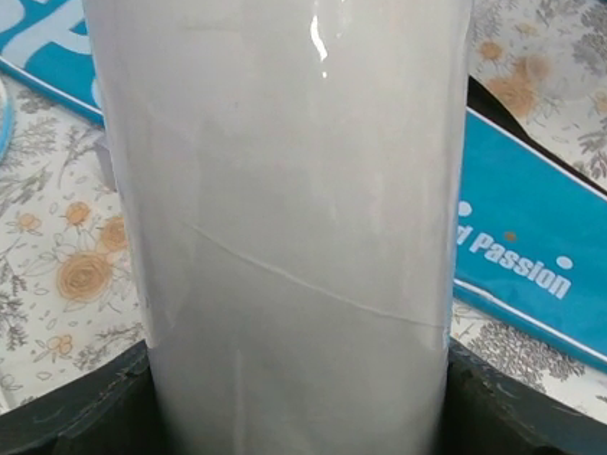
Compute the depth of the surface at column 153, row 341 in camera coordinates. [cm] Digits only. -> 9.9
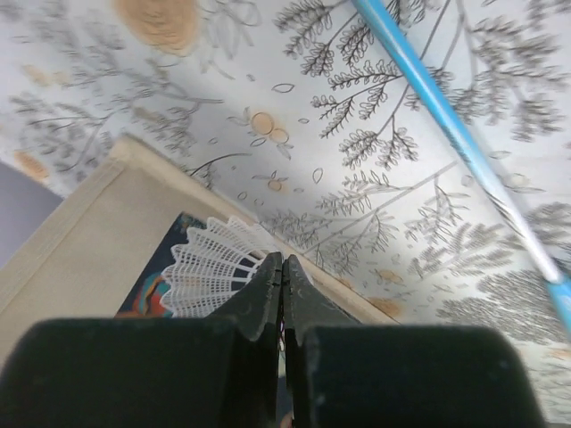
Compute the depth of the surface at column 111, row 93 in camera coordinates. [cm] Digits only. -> 18.7
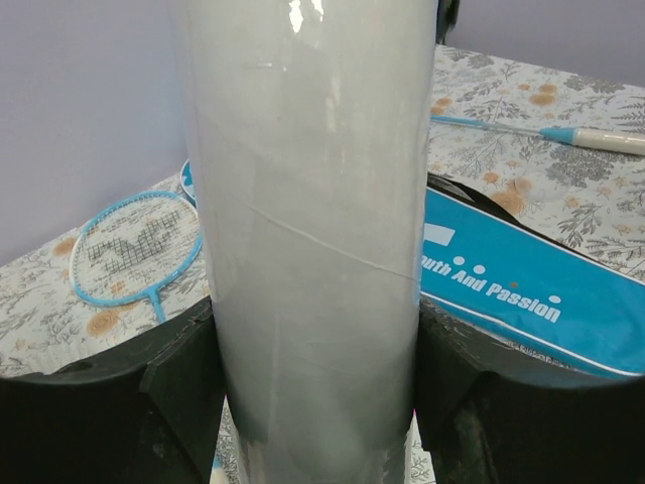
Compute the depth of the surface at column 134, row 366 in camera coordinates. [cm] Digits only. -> 7.3
